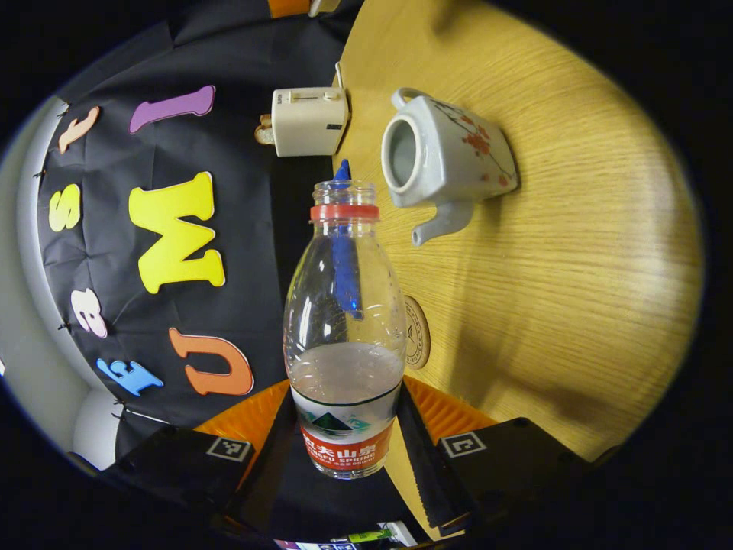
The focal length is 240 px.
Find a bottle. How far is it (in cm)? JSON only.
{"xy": [344, 338], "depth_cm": 9.0}
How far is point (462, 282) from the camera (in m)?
0.194
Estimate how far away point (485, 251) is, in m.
0.163
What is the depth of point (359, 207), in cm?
9.3
